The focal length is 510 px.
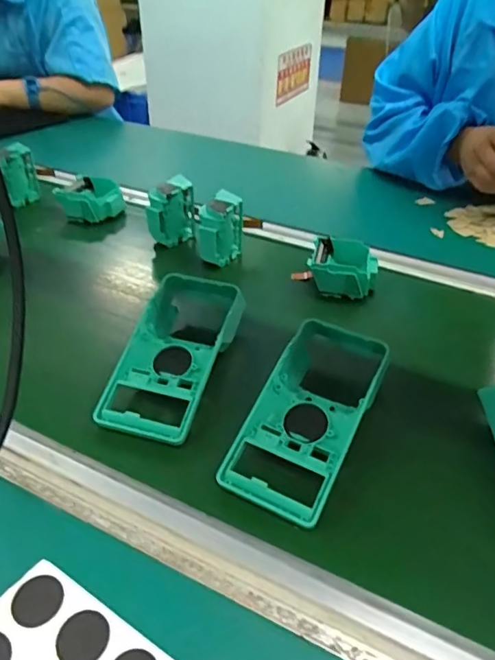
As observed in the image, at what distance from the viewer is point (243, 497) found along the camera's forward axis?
37.3cm

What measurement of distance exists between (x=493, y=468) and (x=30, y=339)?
47.9 centimetres

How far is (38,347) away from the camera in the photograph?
22.22 inches

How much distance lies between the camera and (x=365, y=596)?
0.325 metres

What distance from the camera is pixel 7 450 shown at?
39.7cm

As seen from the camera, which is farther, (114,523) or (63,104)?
(63,104)

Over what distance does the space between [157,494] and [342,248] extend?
0.374m

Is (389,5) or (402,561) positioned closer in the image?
(402,561)

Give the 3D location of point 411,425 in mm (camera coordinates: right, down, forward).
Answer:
(139, 81, 431)

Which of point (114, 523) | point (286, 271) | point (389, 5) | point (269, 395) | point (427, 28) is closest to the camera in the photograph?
point (114, 523)

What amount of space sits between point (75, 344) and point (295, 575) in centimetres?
36.4

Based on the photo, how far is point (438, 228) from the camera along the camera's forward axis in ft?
2.384

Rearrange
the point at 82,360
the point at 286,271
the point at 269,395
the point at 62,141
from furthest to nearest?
the point at 62,141, the point at 286,271, the point at 82,360, the point at 269,395

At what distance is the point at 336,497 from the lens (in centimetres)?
37.9

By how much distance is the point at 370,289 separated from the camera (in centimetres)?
59.5

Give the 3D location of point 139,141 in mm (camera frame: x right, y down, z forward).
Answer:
(-215, -374, 1008)

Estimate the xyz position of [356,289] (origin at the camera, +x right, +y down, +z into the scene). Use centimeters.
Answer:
(12.3, -4.6, 57.6)

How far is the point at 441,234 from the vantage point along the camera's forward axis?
71.8 cm

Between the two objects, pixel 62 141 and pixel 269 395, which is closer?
pixel 269 395

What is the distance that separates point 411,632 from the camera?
1.001ft

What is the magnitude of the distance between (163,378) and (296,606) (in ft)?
0.705

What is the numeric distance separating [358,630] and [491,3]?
80.2 cm
